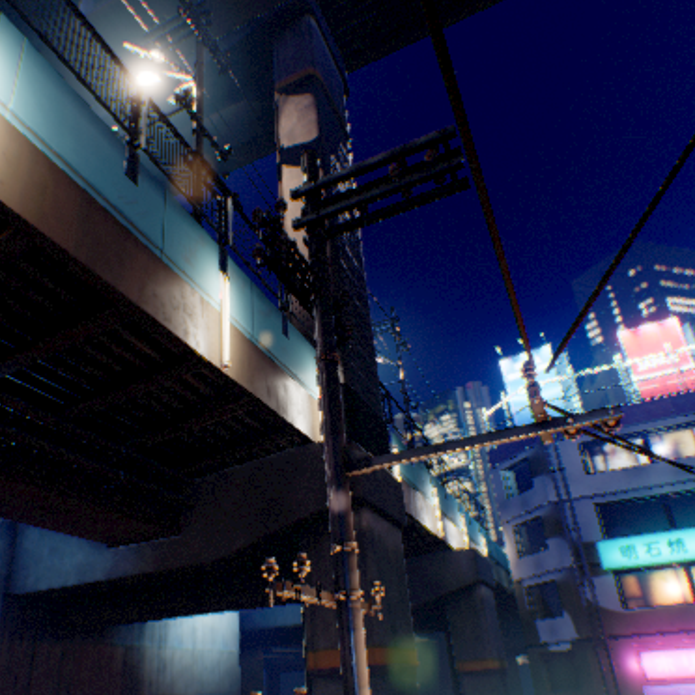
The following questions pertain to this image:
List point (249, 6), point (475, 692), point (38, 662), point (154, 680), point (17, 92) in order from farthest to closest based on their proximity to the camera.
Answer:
point (475, 692)
point (249, 6)
point (154, 680)
point (38, 662)
point (17, 92)

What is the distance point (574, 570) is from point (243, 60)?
2444 cm

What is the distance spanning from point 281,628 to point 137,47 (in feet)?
75.9

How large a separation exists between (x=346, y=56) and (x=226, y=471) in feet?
58.3

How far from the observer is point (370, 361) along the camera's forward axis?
1664 centimetres

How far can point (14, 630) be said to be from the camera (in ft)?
45.7

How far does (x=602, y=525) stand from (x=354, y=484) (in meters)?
20.0

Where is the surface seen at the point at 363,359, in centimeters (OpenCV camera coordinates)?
(35, 42, 1595)

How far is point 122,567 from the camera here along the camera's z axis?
13213 mm

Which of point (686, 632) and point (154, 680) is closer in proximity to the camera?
point (154, 680)

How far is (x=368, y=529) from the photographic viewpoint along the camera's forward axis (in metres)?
12.5

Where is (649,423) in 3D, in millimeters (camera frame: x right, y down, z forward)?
(13731, 3696, 28622)

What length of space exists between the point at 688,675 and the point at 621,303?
6639 centimetres

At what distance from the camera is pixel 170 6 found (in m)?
19.8

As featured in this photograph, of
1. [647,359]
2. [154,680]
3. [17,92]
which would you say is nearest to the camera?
[17,92]

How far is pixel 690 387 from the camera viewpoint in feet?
99.9

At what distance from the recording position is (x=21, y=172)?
6772 millimetres

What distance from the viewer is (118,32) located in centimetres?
2029

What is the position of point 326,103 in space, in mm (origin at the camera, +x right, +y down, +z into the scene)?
(-802, -7574, 19896)

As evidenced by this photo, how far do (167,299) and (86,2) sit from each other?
53.8 ft

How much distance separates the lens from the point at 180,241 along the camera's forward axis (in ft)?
32.0

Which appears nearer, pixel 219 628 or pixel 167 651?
pixel 167 651

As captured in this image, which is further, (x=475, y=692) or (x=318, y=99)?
(x=475, y=692)
